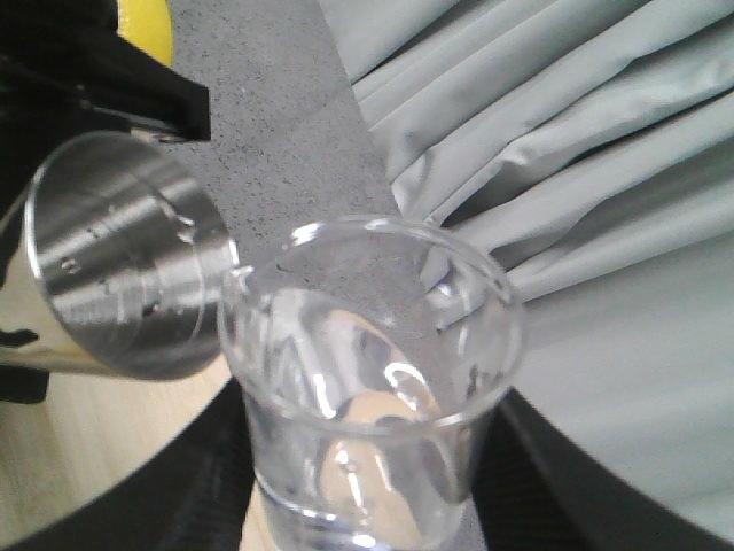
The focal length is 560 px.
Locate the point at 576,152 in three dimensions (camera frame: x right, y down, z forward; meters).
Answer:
(0.180, -0.097, 0.494)

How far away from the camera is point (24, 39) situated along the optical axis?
0.131 metres

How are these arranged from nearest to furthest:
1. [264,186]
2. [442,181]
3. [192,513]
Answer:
1. [192,513]
2. [264,186]
3. [442,181]

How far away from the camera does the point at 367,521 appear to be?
104 millimetres

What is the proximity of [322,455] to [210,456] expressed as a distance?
17mm

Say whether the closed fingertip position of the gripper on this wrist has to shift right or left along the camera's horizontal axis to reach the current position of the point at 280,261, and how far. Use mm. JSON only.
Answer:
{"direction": "left", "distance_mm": 18}

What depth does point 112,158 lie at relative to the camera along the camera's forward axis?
0.102m

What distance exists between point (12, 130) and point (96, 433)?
0.503ft

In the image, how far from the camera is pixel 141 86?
0.519 ft

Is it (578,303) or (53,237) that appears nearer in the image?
(53,237)

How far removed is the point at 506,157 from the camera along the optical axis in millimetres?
511

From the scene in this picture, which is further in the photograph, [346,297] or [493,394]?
[346,297]

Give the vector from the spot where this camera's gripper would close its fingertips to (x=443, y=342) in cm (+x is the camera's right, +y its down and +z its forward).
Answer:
(1.7, -1.3, 1.8)

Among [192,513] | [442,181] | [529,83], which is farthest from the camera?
[442,181]

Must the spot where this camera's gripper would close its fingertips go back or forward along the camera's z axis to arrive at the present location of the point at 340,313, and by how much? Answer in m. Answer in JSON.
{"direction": "forward", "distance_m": 0.018}

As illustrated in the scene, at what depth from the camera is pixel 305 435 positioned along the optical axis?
0.085 meters

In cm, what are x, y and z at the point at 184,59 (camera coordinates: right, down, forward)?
(-13.1, -14.3, 39.7)

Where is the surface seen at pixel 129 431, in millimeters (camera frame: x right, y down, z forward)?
(-104, 72, 243)

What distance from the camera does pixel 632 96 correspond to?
1.524ft

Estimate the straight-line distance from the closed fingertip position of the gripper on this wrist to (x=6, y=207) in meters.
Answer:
0.089

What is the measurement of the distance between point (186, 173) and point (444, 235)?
5.3 centimetres

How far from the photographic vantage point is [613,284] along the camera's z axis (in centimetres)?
52.4

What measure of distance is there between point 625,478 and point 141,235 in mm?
530

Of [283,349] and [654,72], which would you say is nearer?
[283,349]

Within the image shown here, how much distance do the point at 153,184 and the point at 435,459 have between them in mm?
73

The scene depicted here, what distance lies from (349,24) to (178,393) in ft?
1.570

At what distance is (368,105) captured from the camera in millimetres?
610
